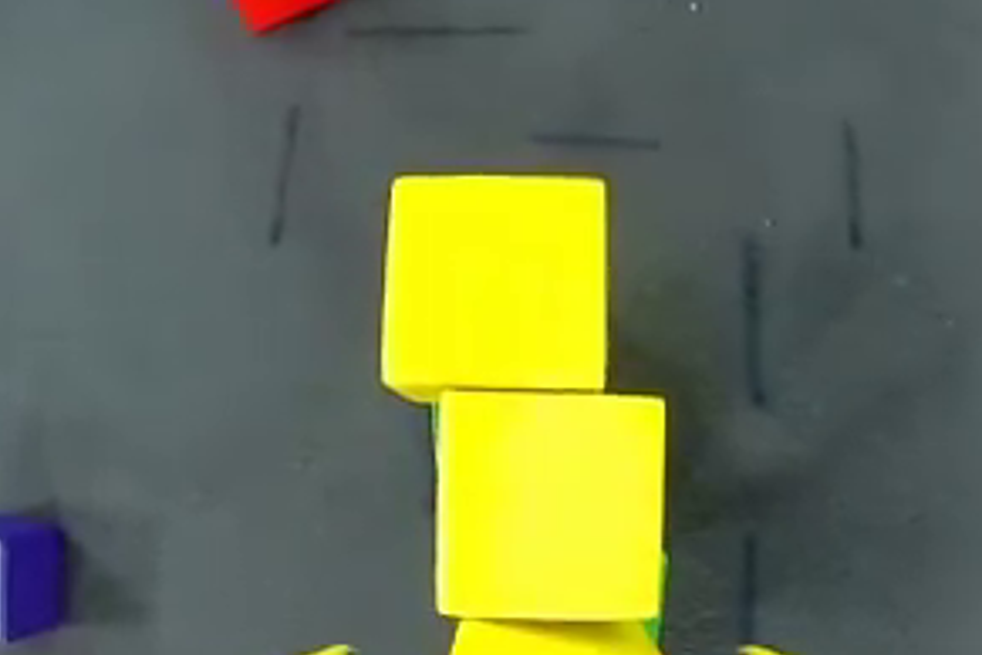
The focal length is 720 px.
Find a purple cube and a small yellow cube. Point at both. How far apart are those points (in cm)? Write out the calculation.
Purple cube: pixel (5, 579), depth ≈ 14.3 cm
Small yellow cube: pixel (544, 477), depth ≈ 9.1 cm
Offset in the image plane ≈ 15.4 cm
Depth offset = 14.3 - 9.1 = 5.2 cm
Straight-line distance = sqrt(offset in the image plane^2 + depth offset^2) = sqrt(15.4^2 + 5.2^2) = 16.3 cm
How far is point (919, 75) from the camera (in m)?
0.19
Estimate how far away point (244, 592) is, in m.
0.17
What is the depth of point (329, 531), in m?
0.17
